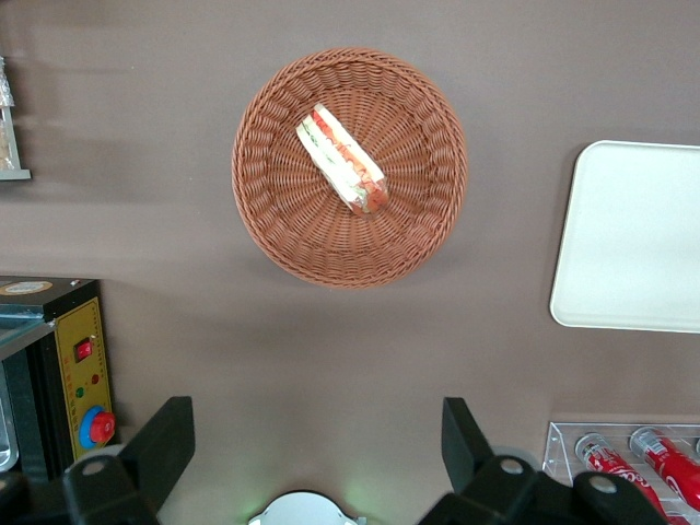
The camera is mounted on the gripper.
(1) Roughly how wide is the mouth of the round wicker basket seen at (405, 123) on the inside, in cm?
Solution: 27.5
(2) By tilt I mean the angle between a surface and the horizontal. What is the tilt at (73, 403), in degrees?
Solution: 88
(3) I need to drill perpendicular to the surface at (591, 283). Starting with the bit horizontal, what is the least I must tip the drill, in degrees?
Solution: 89
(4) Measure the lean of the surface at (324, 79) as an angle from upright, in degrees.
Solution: 30
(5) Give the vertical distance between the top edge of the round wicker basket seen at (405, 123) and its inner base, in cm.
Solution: 4.6
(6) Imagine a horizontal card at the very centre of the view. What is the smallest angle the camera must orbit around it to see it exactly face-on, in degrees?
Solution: 14
